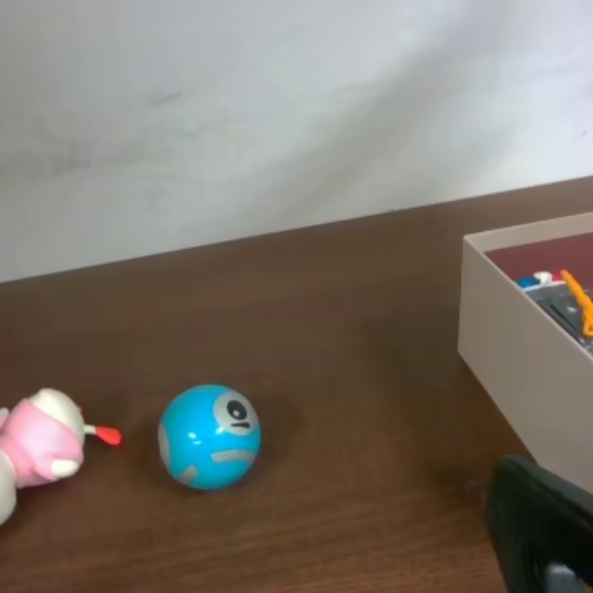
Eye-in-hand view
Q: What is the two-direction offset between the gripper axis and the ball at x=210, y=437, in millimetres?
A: left by 14, then down by 121
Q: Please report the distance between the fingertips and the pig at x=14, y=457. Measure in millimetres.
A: 268
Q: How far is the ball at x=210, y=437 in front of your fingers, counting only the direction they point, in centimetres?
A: 15.4
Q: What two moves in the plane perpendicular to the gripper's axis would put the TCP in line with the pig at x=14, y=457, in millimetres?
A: left by 134, then down by 154
